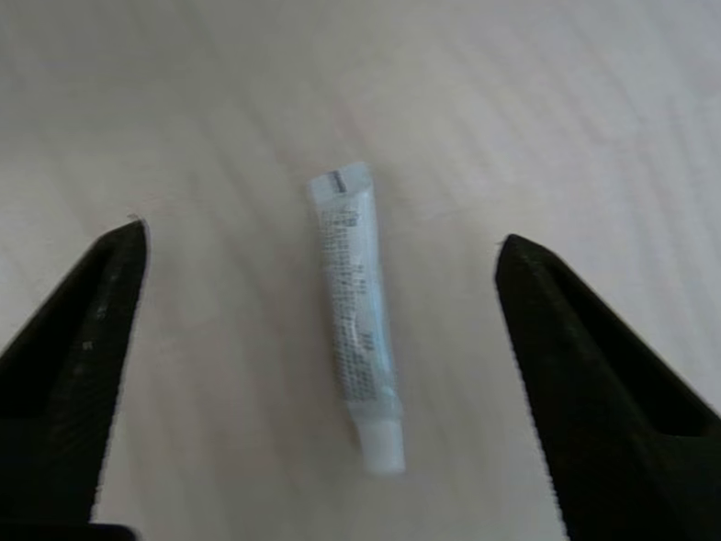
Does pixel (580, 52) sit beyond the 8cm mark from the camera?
Yes
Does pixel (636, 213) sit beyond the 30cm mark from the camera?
No
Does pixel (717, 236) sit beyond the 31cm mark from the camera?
No
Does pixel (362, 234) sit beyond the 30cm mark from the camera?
No
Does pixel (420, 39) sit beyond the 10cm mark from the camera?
Yes
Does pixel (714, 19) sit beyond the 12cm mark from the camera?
Yes
